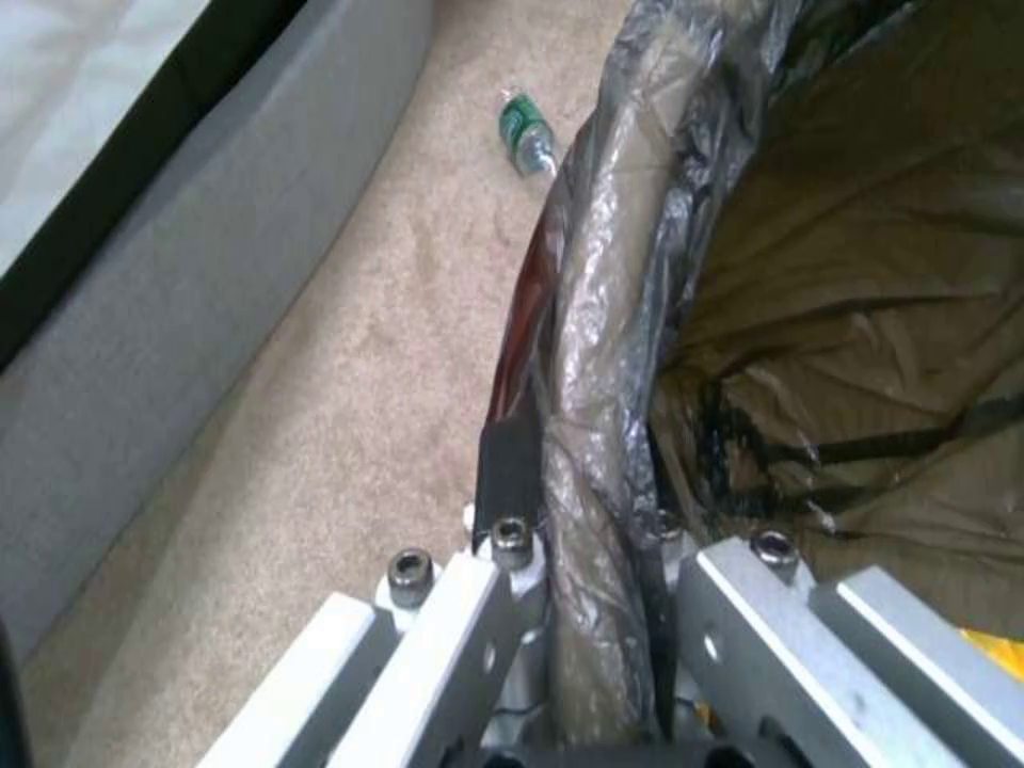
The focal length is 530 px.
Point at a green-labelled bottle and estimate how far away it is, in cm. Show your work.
Location: (526, 131)
Edges: (503, 146), (551, 127)
Apparent size = √((551 - 503)² + (146 - 127)²) = 52 px
Actual size ≈ 7.3 cm
Depth = focal length · actual size / apparent size = 530 · 7.3 / 52 = 74.4 cm
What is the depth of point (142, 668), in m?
0.469
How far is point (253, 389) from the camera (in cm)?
61.2
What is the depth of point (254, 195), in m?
0.553
